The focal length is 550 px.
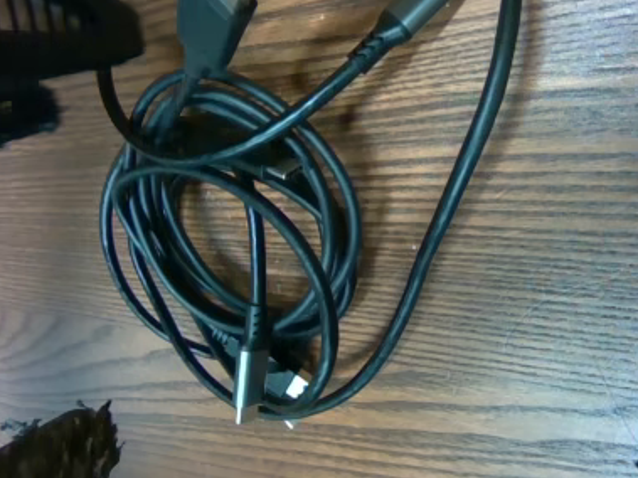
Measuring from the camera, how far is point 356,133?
0.174 metres

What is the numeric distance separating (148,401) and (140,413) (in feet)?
0.050

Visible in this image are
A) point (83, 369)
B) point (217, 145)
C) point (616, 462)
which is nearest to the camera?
point (616, 462)

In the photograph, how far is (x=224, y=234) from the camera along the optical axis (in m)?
0.224

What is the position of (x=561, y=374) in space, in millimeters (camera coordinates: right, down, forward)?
(74, 41, 158)

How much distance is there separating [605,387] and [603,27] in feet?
0.329

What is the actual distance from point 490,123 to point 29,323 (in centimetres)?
31.4

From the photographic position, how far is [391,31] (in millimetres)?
142

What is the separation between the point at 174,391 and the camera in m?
0.284

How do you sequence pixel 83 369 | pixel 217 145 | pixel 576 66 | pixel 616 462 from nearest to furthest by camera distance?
pixel 576 66
pixel 616 462
pixel 217 145
pixel 83 369

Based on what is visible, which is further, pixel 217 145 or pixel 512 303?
pixel 217 145

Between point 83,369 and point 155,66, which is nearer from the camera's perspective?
point 155,66

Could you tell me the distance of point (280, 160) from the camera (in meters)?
0.176

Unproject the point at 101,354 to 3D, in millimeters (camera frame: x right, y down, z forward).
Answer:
(-117, 63, 314)

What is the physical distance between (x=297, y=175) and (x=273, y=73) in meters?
0.036

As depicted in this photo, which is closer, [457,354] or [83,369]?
[457,354]

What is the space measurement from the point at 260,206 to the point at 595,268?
0.330ft

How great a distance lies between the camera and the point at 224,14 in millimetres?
135

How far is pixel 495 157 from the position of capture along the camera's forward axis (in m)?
0.150

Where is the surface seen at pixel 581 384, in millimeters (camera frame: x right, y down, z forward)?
(79, 44, 155)

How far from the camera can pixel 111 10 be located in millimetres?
170

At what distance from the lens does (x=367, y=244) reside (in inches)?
7.29

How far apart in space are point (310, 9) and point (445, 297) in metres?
0.100
